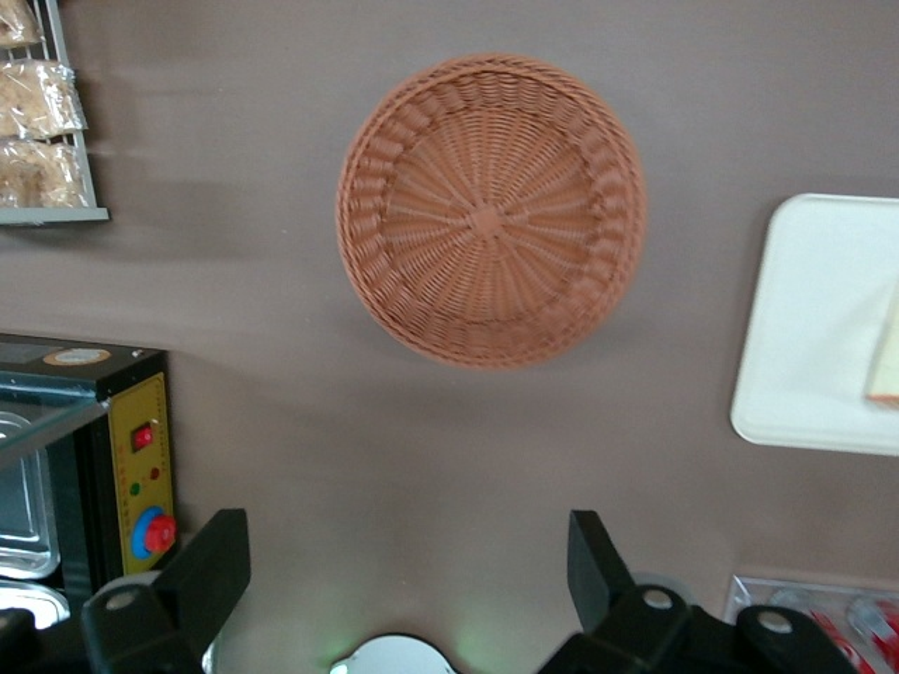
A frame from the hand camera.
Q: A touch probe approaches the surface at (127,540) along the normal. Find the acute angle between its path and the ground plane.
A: 8 deg
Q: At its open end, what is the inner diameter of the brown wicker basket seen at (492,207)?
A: 27.6 centimetres
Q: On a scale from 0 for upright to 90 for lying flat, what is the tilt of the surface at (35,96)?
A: 86 deg
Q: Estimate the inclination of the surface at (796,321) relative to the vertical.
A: 90 deg
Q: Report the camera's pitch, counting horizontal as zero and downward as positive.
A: 75 deg
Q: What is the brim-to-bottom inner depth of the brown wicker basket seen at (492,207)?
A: 4.8 centimetres
